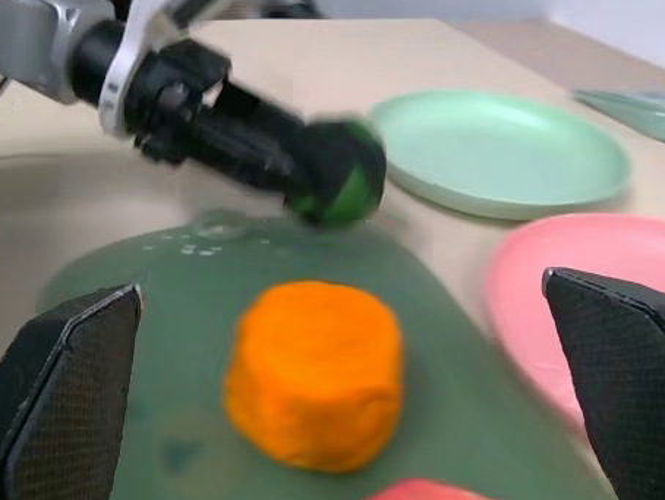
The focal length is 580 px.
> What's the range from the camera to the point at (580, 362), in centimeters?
9.3 centimeters
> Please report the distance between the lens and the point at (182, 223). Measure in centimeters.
34.5 centimeters
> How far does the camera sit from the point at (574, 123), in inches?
18.9 inches
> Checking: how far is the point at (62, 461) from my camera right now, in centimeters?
6.4 centimeters
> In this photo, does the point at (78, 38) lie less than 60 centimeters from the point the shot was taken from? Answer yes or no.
yes
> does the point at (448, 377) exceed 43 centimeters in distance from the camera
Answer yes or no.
no
